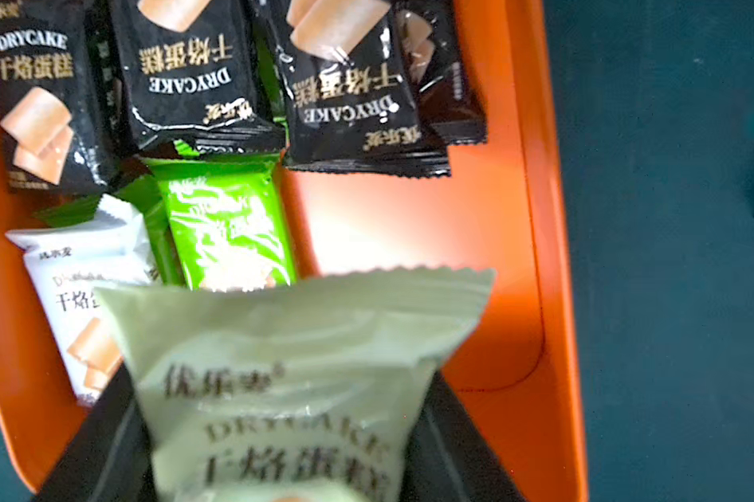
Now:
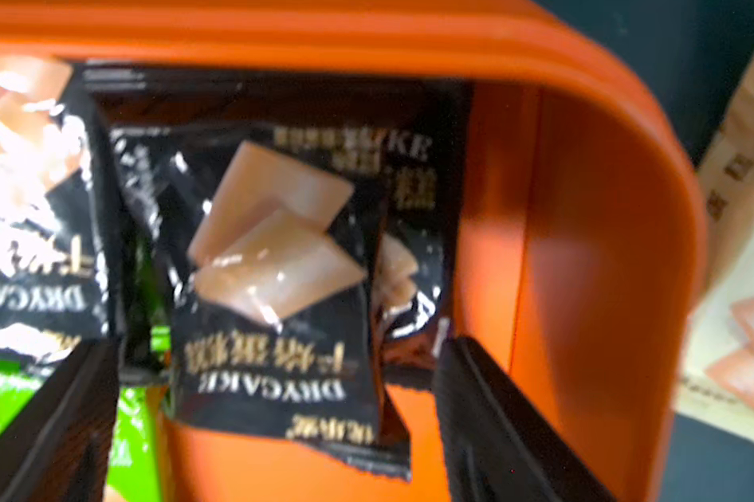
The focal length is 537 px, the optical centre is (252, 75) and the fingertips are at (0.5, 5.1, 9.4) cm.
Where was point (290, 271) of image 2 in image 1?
[347, 17]
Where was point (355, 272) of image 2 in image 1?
[384, 6]
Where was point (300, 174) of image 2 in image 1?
out of view
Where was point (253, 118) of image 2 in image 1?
out of view
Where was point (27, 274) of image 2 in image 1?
[195, 67]
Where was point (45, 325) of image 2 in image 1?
[208, 101]
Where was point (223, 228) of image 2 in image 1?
out of view
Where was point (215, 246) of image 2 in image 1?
[301, 12]
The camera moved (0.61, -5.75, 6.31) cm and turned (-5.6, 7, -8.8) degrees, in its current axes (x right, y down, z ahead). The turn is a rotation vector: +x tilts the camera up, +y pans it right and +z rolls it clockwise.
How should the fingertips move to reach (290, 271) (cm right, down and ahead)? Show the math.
Same point in image 1: (347, 17)
Lens distortion: small
Without the rotation = (347, 17) rotated by (5.6, -7, 8.8) degrees = (293, -25)
Disparity in y = -25 - 271 = -296 px
Pixels from centre = -25 - 75 = -100 px
Depth = (focal length × move down - pixels from centre × move ahead) / disparity = (537 × (-5.75) - (-100) × 6.31) / (-296) = (-3087.75 - (-631)) / (-296) = -2456.75 / (-296) = 8.3 cm
Right of the camera ≈ 0.6 cm
Down from the camera ≈ 2.8 cm
Offset = (right, down, depth) - fingertips = (0.6, 2.8, 8.3) - (0.5, 5.1, 9.4) = (0.1, -2.3, -1.1) cm
Would the fingertips close on that exact spot? no
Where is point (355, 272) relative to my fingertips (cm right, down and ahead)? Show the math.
Same point in image 1: (384, 6)
Lens distortion: small
Without the rotation = (384, 6) rotated by (5.6, -7, 8.8) degrees = (331, -30)
Disparity in y = -30 - 272 = -302 px
Pixels from centre = -30 - 75 = -105 px
Depth = (focal length × move down - pixels from centre × move ahead) / disparity = (537 × (-5.75) - (-105) × 6.31) / (-302) = (-3087.75 - (-662.55)) / (-302) = -2425.2 / (-302) = 8.0 cm
Right of the camera ≈ 1.5 cm
Down from the camera ≈ 2.8 cm
Offset = (right, down, depth) - fingertips = (1.5, 2.8, 8.0) - (0.5, 5.1, 9.4) = (1.0, -2.3, -1.4) cm
Would the fingertips close on that exact spot? no
